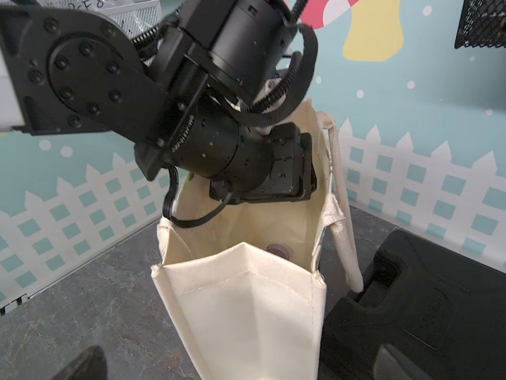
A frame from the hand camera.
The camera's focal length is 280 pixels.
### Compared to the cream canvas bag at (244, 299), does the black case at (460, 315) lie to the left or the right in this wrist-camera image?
right

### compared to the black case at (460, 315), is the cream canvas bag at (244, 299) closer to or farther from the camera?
closer

